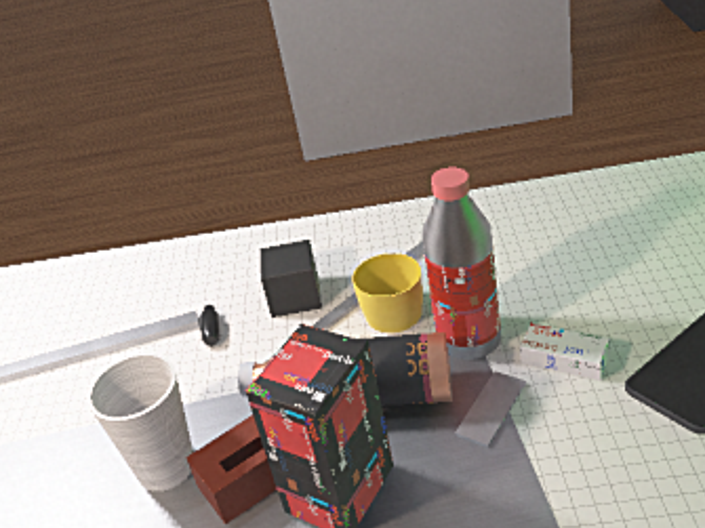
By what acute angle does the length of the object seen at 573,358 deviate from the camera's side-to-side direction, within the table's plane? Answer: Roughly 26 degrees
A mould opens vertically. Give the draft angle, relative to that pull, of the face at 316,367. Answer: Roughly 90 degrees
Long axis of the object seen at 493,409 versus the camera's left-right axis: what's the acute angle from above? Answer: Roughly 58 degrees
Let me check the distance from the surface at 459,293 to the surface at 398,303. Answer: Roughly 80 millimetres
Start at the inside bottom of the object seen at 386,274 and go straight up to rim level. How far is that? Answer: Roughly 47 millimetres
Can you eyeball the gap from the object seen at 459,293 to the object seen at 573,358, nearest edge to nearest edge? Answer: Roughly 25 millimetres
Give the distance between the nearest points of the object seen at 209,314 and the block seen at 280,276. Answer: Roughly 52 millimetres
